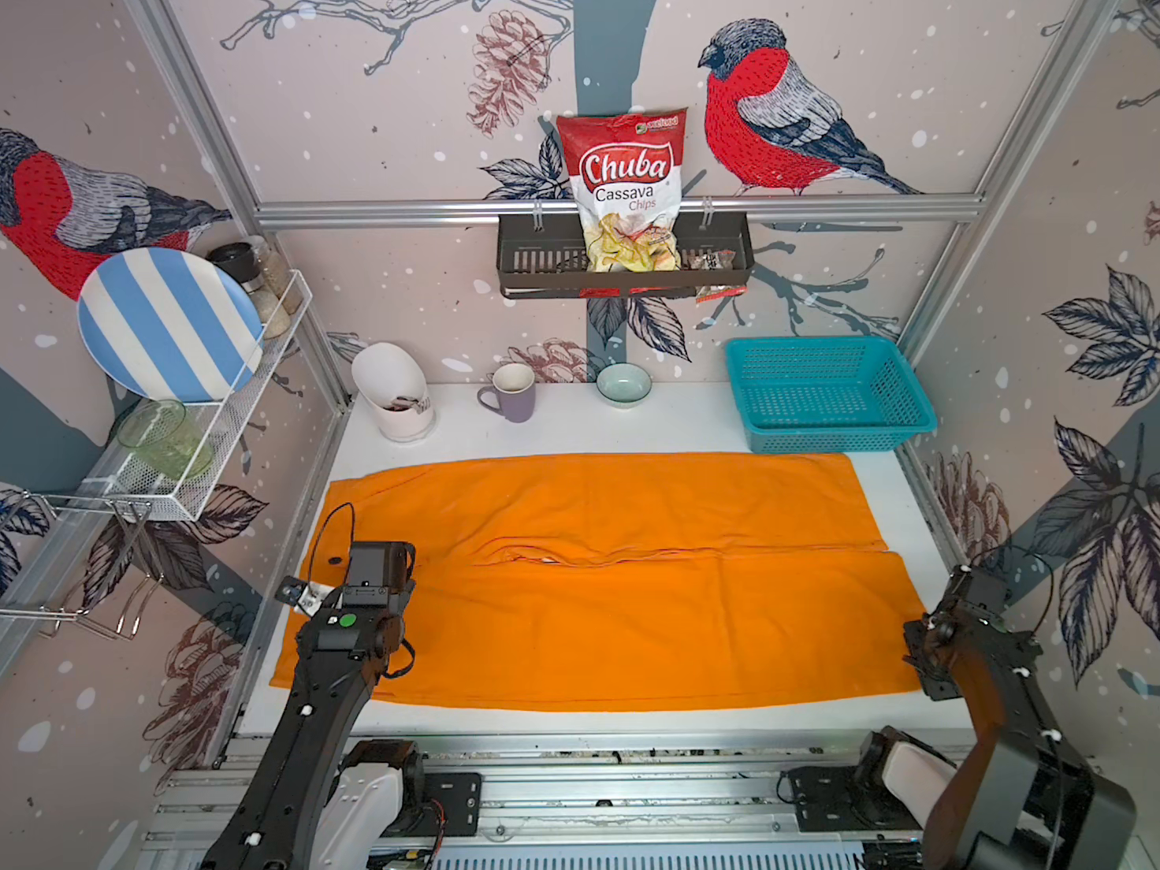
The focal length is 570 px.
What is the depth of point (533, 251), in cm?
96.2
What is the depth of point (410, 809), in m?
0.680
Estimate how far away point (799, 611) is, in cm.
92.9
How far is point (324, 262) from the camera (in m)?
1.044
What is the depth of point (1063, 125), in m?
0.822
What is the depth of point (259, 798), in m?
0.435
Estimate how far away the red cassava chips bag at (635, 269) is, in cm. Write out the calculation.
Opposite edges: (589, 269), (681, 269)
True span ≈ 14.4 cm
Apparent span = 681 - 589 = 92 px
Distance from the camera = focal length * true span / apparent span = 570 * 14.4 / 92 = 89.2 cm
